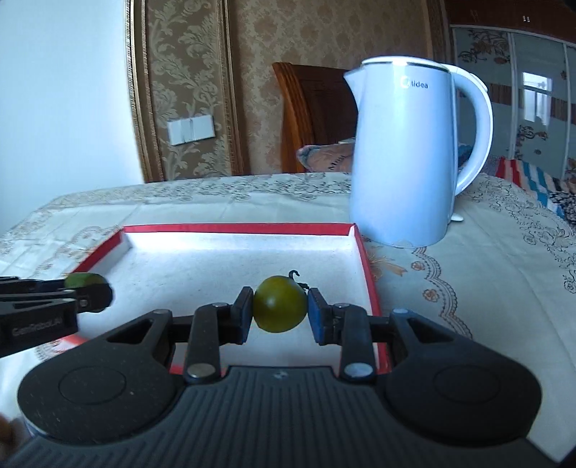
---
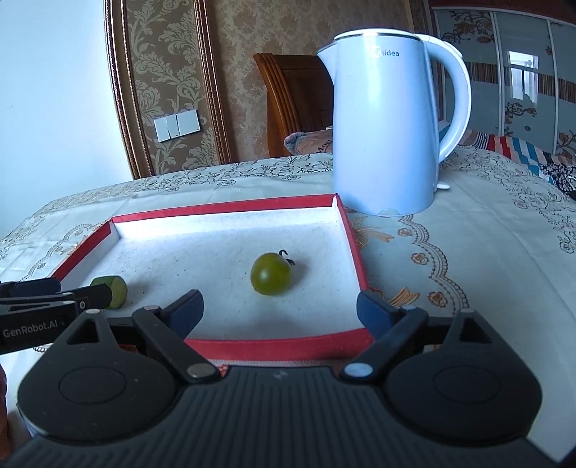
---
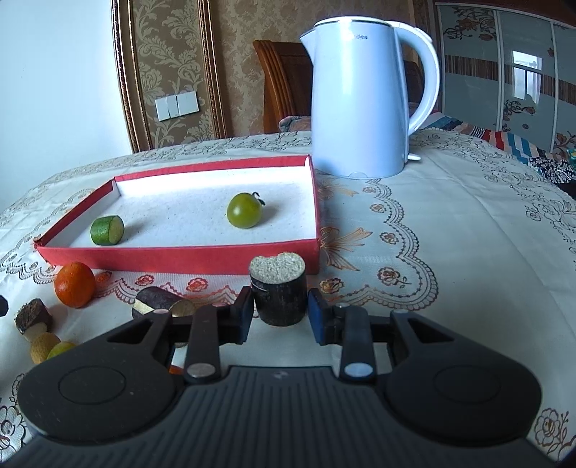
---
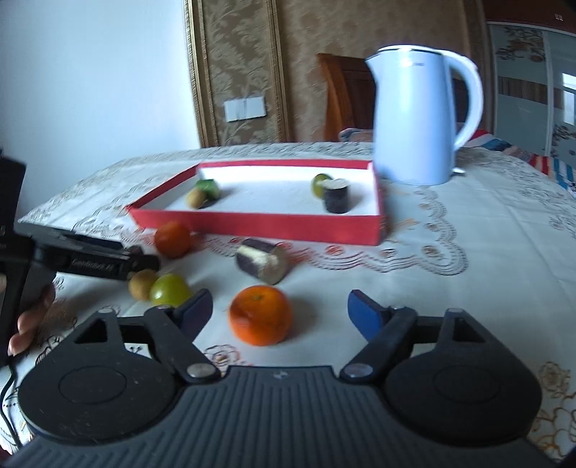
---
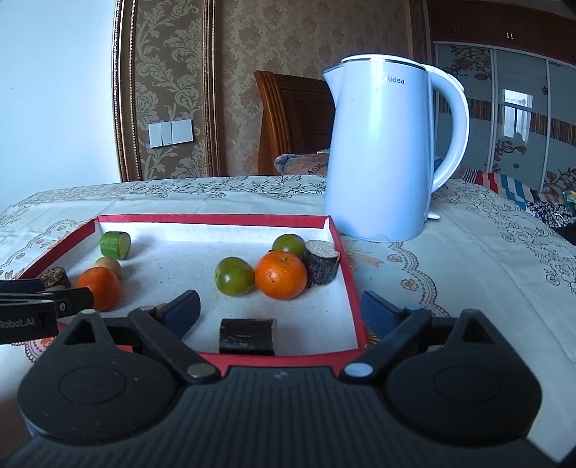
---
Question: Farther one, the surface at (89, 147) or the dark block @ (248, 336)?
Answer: The surface at (89, 147)

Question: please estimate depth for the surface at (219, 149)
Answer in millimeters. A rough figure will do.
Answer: 1097 millimeters

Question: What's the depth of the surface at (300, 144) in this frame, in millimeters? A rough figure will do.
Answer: 1225 millimeters

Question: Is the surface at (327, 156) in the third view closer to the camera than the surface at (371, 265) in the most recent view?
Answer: No

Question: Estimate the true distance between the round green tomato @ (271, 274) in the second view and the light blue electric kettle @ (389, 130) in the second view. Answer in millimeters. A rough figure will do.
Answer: 213 millimeters

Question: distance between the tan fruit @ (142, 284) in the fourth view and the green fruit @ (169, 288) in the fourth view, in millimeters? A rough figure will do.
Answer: 38 millimeters

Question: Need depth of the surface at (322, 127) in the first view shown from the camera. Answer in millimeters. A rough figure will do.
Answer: 1188 millimeters

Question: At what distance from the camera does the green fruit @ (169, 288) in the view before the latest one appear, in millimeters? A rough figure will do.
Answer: 188 millimeters

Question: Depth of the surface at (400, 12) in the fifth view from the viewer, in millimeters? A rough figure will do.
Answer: 1734 millimeters

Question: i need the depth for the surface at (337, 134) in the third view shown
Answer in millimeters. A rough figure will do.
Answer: 349 millimeters

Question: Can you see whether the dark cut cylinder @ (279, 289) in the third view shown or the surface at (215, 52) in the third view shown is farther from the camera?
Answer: The surface at (215, 52) in the third view shown

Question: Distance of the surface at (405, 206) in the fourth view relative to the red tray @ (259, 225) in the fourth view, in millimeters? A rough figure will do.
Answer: 191 millimeters

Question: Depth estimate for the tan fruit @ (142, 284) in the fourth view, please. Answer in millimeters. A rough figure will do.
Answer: 205 millimeters

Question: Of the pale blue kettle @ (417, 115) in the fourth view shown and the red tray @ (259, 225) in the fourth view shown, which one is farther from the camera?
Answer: The pale blue kettle

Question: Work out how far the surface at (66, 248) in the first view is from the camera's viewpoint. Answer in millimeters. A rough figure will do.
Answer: 360 millimeters

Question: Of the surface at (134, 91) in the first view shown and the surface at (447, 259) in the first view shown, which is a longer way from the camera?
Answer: The surface at (134, 91) in the first view shown

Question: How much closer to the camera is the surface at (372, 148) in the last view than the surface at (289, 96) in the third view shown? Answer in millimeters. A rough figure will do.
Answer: 854 millimeters

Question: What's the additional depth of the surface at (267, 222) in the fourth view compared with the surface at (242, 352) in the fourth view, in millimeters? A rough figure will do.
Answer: 112 millimeters

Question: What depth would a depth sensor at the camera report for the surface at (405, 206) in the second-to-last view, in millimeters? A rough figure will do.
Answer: 322 millimeters

